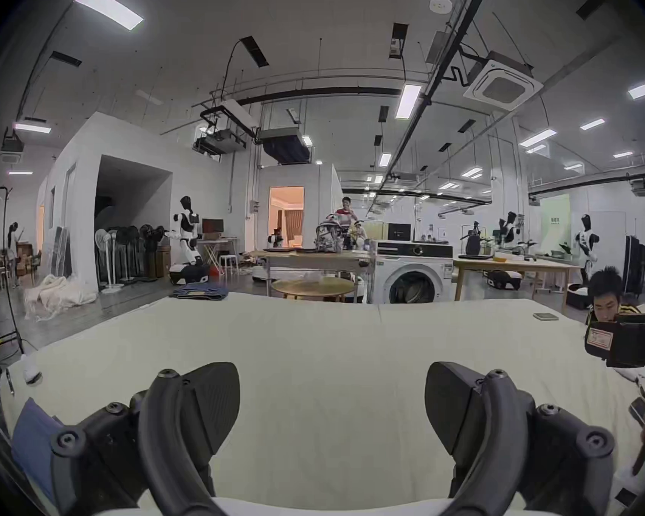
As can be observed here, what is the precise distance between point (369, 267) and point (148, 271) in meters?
4.606

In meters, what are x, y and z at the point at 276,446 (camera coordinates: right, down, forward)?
(-0.075, 0.289, 0.243)

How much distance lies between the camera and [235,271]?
4679 mm

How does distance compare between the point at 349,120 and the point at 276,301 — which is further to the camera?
the point at 349,120

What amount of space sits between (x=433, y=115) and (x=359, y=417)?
26.810 feet

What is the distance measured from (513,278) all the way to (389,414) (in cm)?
456.4

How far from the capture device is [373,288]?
1500 millimetres

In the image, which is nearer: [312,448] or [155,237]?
[312,448]

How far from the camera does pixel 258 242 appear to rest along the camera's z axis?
21.925 ft

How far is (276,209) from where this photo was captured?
682.6cm

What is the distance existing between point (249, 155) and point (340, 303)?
624.5cm

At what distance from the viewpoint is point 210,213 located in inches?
213.28

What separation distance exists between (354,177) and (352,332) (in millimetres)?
8448

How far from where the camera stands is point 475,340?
1.829 ft

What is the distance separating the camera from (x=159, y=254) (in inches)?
150.27

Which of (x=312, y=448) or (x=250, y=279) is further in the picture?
(x=250, y=279)

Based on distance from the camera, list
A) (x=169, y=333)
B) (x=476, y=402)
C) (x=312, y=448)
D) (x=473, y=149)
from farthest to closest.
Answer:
(x=473, y=149) → (x=169, y=333) → (x=312, y=448) → (x=476, y=402)

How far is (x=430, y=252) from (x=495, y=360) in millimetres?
1073

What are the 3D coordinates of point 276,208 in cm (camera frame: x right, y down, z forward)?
(-150.0, -160.7, 682.3)

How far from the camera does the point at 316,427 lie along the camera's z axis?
0.951 feet

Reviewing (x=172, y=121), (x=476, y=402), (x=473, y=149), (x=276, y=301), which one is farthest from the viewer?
(x=473, y=149)

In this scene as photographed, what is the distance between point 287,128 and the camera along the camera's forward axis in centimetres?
483.6

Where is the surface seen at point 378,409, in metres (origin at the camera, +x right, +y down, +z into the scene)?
(0.104, 0.285, 0.329)
